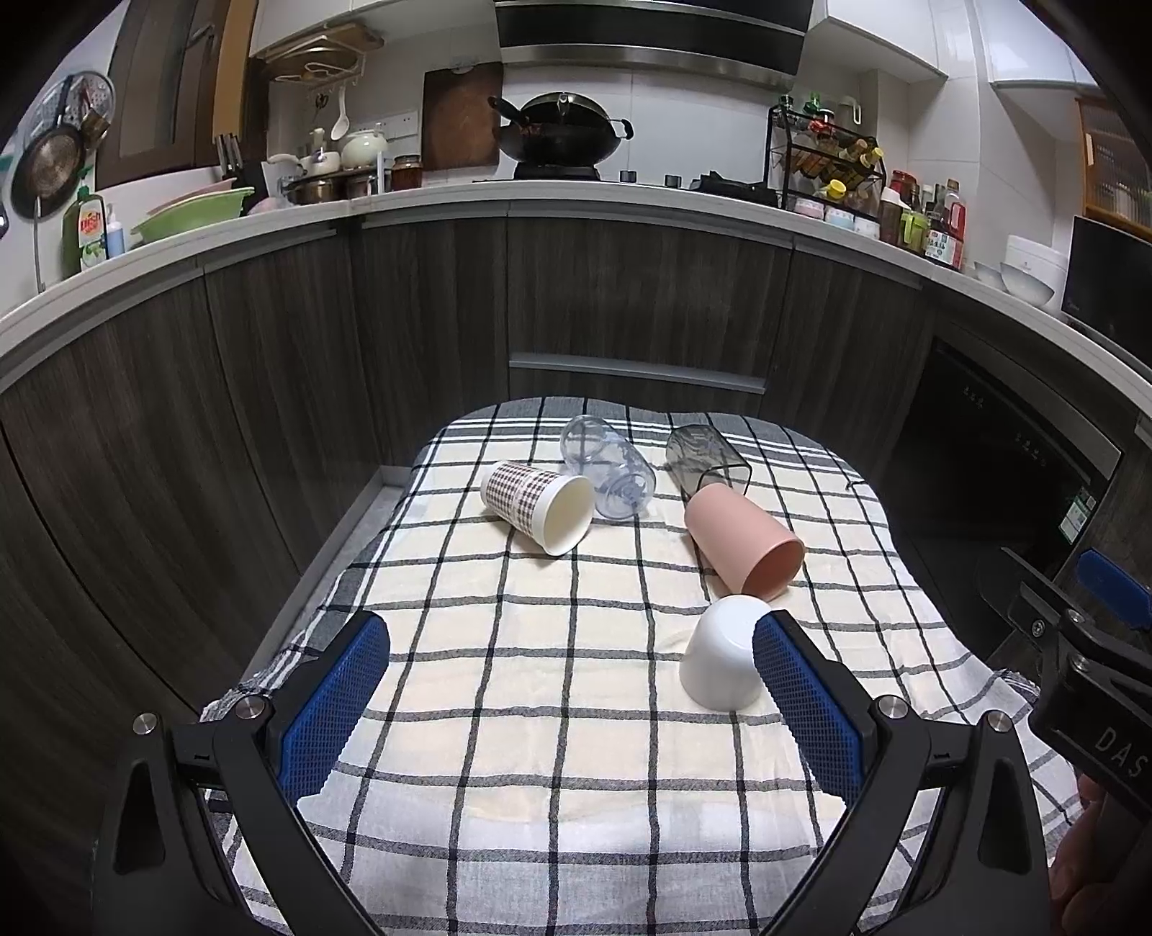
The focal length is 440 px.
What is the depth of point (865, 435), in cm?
95.9
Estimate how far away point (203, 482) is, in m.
0.531
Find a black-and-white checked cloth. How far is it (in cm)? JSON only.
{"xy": [530, 772], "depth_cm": 23.7}
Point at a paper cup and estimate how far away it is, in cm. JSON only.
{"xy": [546, 505], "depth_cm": 36.4}
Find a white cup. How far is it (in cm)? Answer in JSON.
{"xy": [718, 671], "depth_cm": 25.7}
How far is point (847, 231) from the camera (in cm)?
66.4
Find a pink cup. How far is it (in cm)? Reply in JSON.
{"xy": [754, 554], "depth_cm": 32.5}
